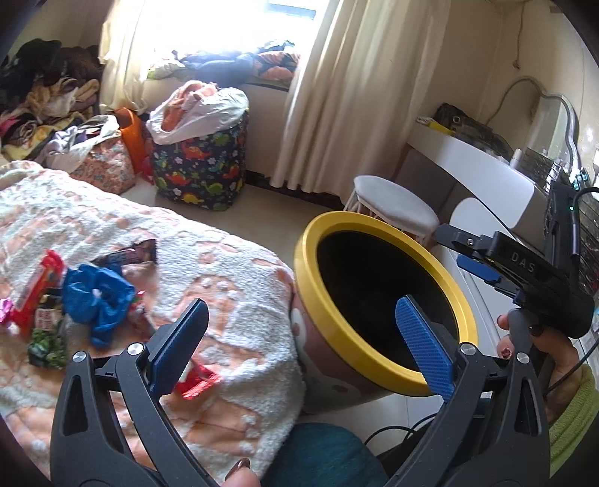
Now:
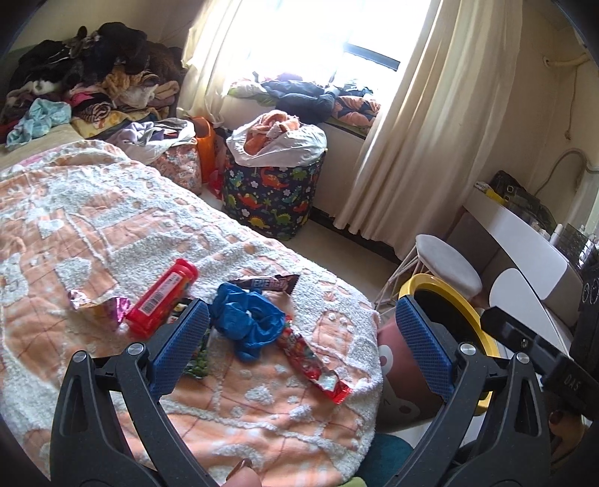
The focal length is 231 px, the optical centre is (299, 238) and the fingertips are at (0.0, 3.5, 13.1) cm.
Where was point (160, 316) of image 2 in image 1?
[30, 311]
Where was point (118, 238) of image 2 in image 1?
[14, 247]
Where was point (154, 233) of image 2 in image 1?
[39, 232]
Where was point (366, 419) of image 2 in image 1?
[263, 413]
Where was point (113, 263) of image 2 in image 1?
[10, 272]
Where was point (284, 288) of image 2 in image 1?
[145, 258]
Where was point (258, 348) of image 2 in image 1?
[106, 331]
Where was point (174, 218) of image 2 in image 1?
[58, 212]
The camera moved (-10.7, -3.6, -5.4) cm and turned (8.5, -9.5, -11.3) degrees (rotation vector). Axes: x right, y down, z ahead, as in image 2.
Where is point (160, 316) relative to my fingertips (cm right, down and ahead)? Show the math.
Same point in image 1: (30, 311)
Lens distortion: too large to triangulate
Depth ≈ 16.7 cm
Right of the camera ≈ -12.1 cm
Down from the camera ≈ 6.8 cm
Offset = (right, down, depth) - fingertips = (-12.1, 6.8, 16.7) - (0.0, 3.5, 13.1) = (-12.1, 3.3, 3.6) cm
Between the fingers? no
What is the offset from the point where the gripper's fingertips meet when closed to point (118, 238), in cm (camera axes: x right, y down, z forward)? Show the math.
Same point in image 1: (14, 247)
Lens distortion: too large to triangulate
Depth ≈ 22.2 cm
Right of the camera ≈ -22.5 cm
Down from the camera ≈ 0.0 cm
Offset = (right, down, depth) - fingertips = (-22.5, 0.0, 22.2) - (0.0, 3.5, 13.1) = (-22.5, -3.5, 9.1) cm
Between the fingers? no
